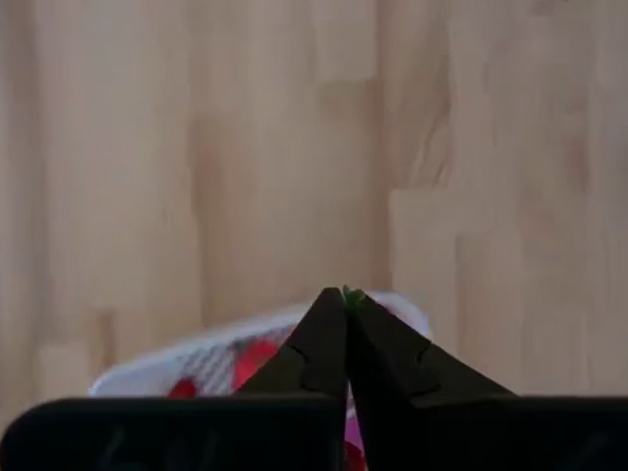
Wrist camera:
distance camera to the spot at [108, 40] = 30.6 cm
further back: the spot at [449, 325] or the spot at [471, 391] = the spot at [449, 325]
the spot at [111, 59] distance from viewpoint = 30.7 cm
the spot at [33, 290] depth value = 31.9 cm
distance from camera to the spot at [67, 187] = 31.3 cm
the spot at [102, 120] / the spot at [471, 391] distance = 32.5 cm
